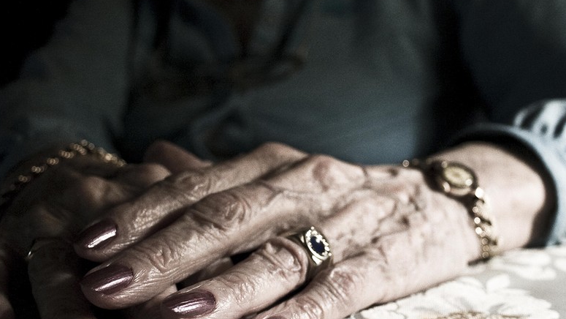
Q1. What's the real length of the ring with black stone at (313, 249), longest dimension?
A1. approx. 18 millimeters

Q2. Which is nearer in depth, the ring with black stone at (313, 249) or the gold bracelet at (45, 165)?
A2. the ring with black stone

